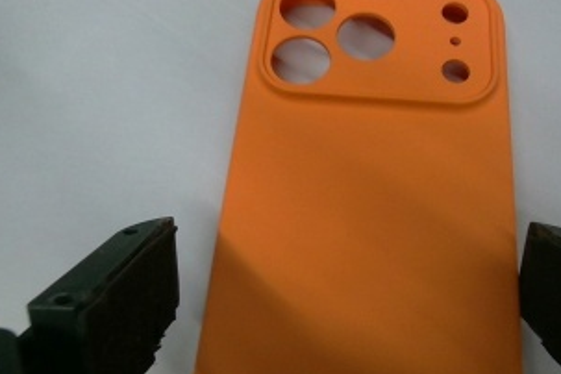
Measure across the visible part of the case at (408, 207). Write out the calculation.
True size: about 6.6 cm
Edge pixels: (223, 207), (513, 207)
Size in pixels = 513 - 223 = 290 px
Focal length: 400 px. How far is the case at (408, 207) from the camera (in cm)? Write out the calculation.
Distance from the camera = focal length * true size / size in pixels = 400 * 6.6 / 290 = 9.1 cm
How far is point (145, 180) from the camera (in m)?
0.12
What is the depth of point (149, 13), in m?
0.14
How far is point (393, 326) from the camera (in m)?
0.08
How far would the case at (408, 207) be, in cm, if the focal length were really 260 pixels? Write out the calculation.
Distance from the camera = focal length * true size / size in pixels = 260 * 6.6 / 290 = 5.9 cm
